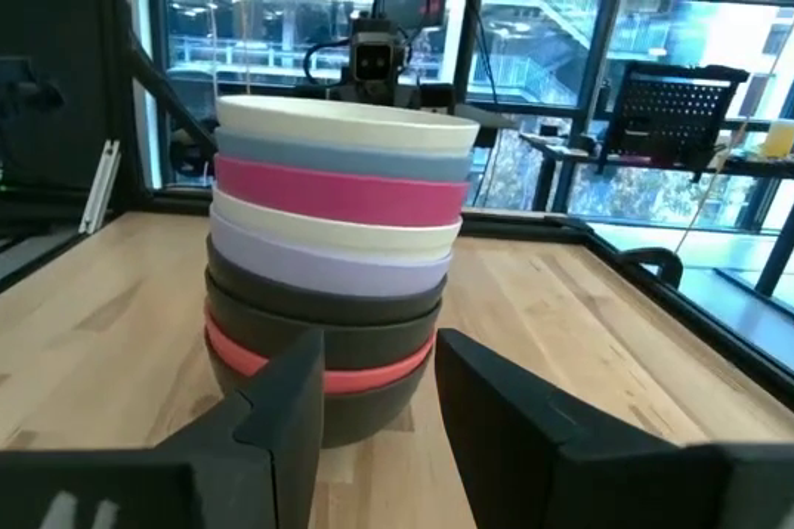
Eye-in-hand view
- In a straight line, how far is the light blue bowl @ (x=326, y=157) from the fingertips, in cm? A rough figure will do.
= 12
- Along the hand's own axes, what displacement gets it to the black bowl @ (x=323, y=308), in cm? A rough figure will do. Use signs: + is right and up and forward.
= -2, -4, 11
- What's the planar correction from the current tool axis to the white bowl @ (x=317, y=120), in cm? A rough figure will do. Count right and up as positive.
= -2, 4
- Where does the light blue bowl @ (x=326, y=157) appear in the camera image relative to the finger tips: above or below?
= above
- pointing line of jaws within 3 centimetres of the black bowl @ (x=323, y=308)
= nope
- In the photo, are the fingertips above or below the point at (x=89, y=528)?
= above
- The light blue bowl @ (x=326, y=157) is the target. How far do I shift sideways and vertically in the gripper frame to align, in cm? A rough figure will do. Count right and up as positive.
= -2, 3
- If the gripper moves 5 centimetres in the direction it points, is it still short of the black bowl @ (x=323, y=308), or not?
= yep
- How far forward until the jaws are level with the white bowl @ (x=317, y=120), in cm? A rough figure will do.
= 12
